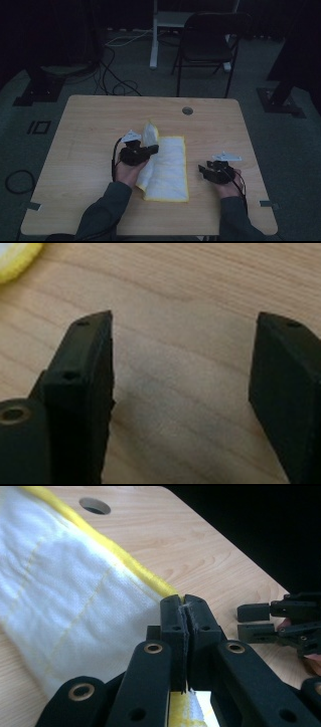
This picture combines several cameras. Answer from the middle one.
(1) Depth reading at the spot at (75, 408)?
Solution: Around 7.2 cm.
(2) Depth estimate for the spot at (14, 345), please.
Solution: The camera is 12.3 cm from the spot at (14, 345).
(3) Give the depth of the spot at (261, 253) relative to the camera.
Solution: Somewhere near 13.3 cm.
(4) What distance separates the spot at (100, 270) from the camera?
Solution: It's about 13.4 cm away.
(5) closer one? the spot at (287, 471) / the spot at (115, 333)
Solution: Pretty sure it's the spot at (287, 471).
(6) Roughly how far is the spot at (100, 270) from the spot at (14, 345) in the actual scene?
Solution: Around 3.6 cm, point to point.
